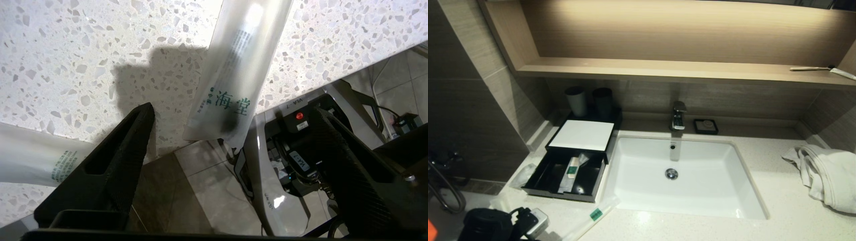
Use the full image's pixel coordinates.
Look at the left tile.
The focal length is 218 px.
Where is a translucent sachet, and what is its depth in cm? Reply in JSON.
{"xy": [238, 73], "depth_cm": 11.2}
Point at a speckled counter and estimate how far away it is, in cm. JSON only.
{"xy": [66, 50], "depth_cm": 11.8}
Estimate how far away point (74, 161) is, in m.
0.12
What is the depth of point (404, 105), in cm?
103.8
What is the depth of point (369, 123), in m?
0.79
